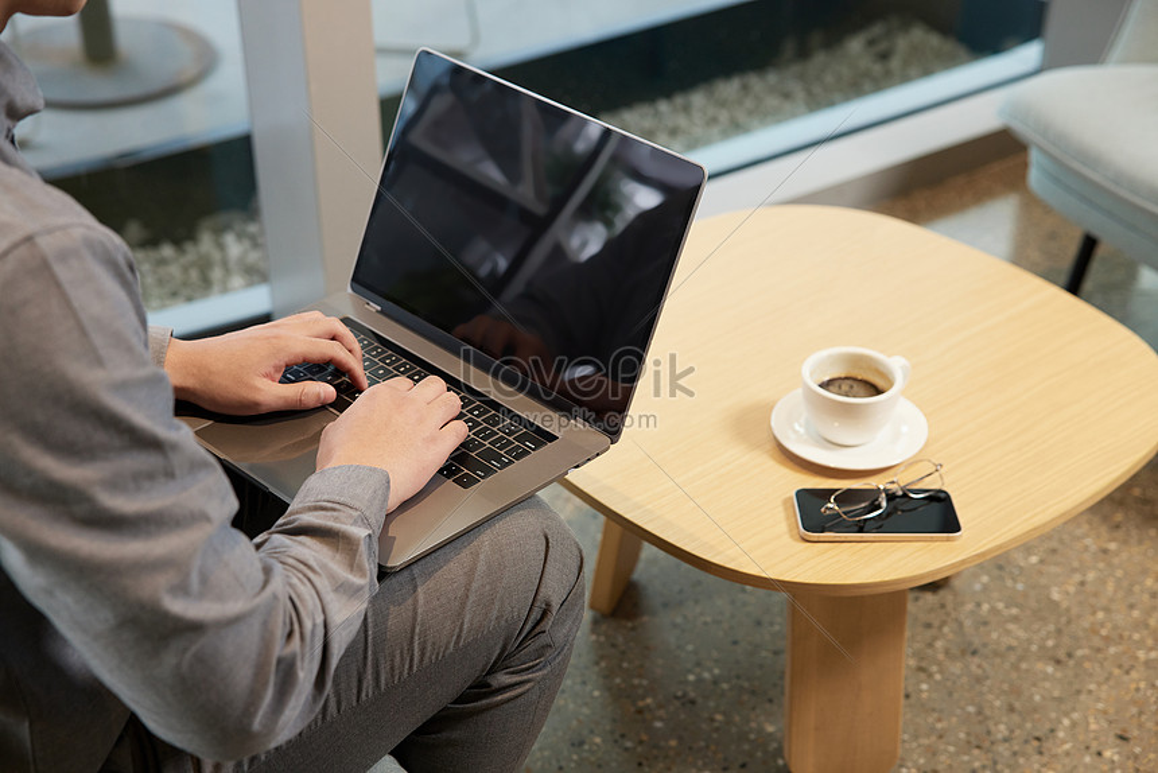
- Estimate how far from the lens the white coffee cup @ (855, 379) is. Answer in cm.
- ~155.1 centimeters
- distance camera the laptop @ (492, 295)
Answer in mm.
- ~1519 millimeters
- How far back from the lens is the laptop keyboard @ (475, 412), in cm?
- ~146.5 centimeters
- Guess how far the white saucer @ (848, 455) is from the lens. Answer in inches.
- ~60.1 inches
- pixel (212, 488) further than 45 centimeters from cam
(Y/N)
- Y
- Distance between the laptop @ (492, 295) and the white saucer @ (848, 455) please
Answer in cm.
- ~33.9 centimeters
